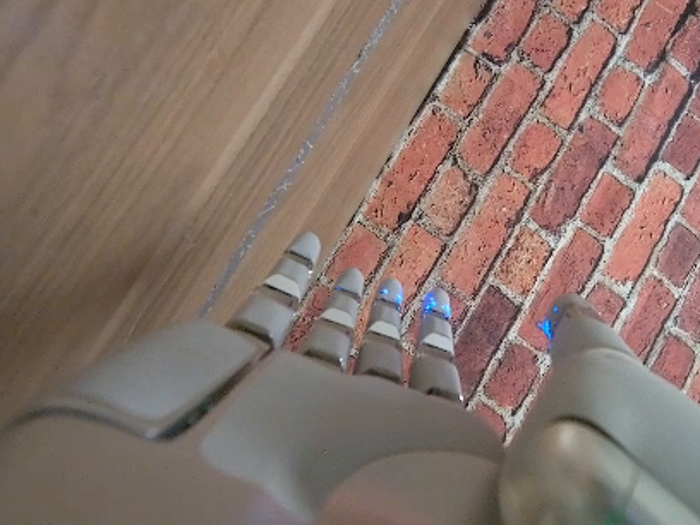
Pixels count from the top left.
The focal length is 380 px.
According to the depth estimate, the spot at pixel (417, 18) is 0.373 m from the camera.
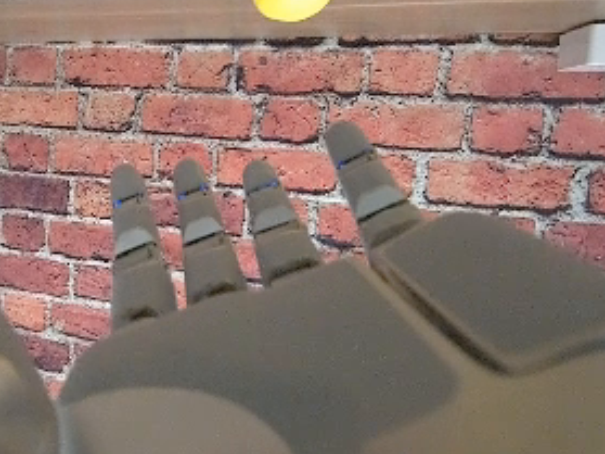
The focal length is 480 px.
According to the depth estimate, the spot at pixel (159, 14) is 0.562 m from the camera.
